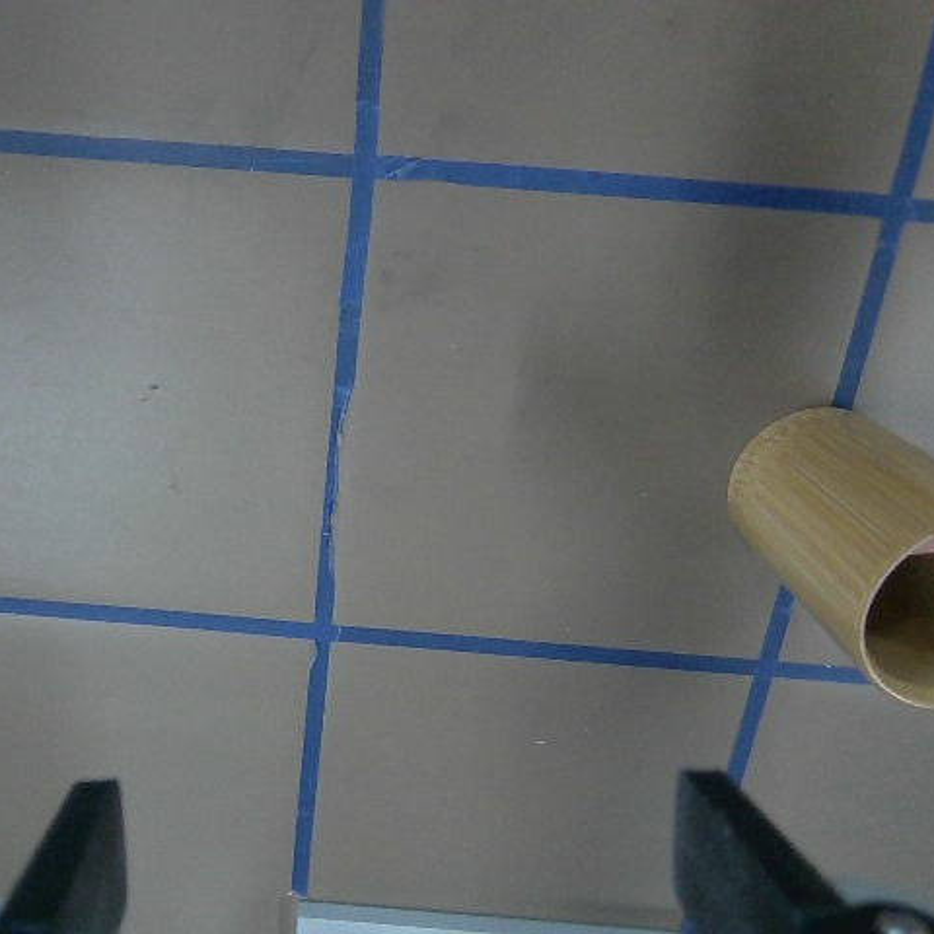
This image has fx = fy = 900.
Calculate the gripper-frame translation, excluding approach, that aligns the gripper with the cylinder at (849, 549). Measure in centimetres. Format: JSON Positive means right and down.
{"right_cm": 18.9, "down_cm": -0.9}
